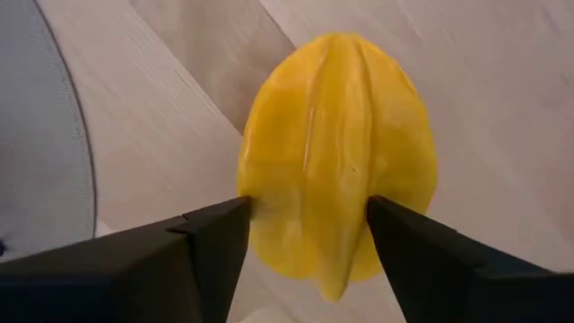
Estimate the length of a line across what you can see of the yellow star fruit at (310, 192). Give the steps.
True size ≈ 8.6 cm
Endpoints: (260, 259), (402, 71)
Size in the image = √((402 − 260)² + (259 − 71)²) = 236 px
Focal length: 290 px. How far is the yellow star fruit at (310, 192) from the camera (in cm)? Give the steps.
Distance from the camera = focal length × true size / size in the image = 290 × 8.6 / 236 = 10.6 cm
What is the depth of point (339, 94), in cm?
9.9
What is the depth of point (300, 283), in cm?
16.2
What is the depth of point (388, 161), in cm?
10.2
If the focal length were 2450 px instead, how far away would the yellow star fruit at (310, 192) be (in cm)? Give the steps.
Distance from the camera = focal length × true size / size in the image = 2450 × 8.6 / 236 = 89.3 cm
